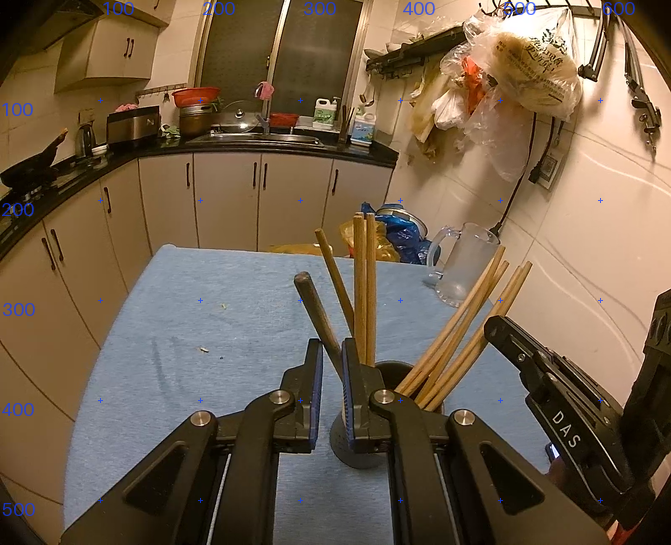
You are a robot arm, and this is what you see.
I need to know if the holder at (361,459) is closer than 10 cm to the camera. no
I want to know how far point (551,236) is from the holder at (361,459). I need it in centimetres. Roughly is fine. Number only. 60
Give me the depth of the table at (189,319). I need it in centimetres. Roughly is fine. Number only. 32
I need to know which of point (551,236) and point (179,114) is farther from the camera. point (179,114)
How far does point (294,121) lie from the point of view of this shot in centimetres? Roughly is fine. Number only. 150
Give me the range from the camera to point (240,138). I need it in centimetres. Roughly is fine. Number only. 125
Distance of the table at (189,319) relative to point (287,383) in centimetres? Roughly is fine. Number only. 30
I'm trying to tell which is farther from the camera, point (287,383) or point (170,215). point (170,215)
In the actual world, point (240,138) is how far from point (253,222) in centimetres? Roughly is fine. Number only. 51
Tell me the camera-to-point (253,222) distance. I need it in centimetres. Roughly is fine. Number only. 136
